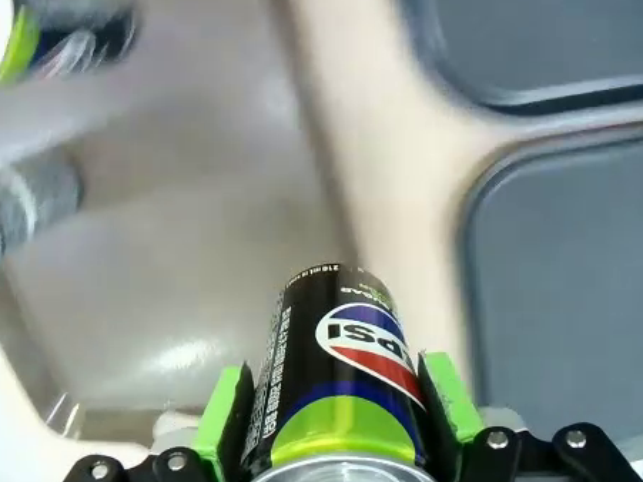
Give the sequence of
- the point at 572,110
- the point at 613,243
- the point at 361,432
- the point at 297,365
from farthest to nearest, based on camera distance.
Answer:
1. the point at 613,243
2. the point at 572,110
3. the point at 297,365
4. the point at 361,432

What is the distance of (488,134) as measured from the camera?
27.1 centimetres

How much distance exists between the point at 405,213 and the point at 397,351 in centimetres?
16.5

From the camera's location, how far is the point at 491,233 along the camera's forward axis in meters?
0.289

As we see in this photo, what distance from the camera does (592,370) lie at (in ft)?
1.042

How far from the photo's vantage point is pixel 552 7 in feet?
0.780

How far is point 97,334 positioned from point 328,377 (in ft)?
0.935

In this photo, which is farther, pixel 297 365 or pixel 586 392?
pixel 586 392

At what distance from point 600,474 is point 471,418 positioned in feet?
0.106

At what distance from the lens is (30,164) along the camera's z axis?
0.852ft

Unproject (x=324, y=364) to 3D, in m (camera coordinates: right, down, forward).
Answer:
(0.001, 0.030, 0.123)

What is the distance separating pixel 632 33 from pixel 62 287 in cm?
40.2

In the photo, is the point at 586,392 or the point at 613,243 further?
the point at 586,392

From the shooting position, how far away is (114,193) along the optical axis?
0.304 meters

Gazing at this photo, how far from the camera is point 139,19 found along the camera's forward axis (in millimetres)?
262

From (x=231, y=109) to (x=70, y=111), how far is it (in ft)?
0.346

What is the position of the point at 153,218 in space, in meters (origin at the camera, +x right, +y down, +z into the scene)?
(-0.104, -0.014, 0.308)

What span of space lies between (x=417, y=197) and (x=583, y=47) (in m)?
0.129

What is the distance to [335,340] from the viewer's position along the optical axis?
5.25 inches

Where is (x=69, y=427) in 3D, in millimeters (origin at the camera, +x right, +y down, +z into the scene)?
(-208, 153, 371)

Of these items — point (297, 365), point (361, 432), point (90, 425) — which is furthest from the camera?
point (90, 425)

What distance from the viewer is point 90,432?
1.213ft

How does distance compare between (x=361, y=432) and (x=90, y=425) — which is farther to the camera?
(x=90, y=425)
